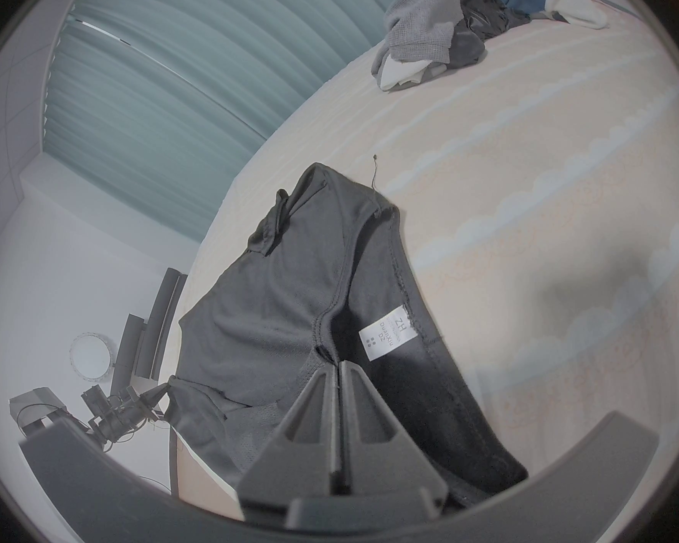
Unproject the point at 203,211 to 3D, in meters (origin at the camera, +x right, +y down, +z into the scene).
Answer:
(-1.464, -0.642, 1.815)

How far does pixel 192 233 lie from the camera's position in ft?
6.794

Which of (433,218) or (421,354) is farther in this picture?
(433,218)

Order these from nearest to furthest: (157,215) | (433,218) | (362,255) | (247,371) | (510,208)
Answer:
(510,208), (433,218), (362,255), (247,371), (157,215)

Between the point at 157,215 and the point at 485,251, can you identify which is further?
the point at 157,215

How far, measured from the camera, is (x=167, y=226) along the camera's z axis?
184.8 centimetres

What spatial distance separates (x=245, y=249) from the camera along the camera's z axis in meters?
0.342

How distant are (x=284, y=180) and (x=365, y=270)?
31.5cm

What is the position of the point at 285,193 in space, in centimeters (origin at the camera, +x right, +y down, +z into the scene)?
(-8.3, -12.0, 28.6)

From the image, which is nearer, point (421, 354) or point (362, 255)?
point (421, 354)

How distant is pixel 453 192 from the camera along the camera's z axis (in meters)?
0.120

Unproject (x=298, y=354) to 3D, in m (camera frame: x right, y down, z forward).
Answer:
(-0.031, 0.064, 0.146)

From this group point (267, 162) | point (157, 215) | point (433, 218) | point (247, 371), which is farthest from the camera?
point (157, 215)

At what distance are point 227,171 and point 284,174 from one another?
1527 millimetres

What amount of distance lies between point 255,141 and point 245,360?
5.329 ft

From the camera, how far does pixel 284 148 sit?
20.40 inches

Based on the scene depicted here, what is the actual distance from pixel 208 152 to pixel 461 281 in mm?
1913

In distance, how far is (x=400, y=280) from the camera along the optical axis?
4.74 inches

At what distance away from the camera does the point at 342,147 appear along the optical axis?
10.07 inches

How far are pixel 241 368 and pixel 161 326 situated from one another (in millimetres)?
2221

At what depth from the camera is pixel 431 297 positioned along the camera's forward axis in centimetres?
10.7

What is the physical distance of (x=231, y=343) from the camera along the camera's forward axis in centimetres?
22.9

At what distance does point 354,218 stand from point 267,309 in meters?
0.125
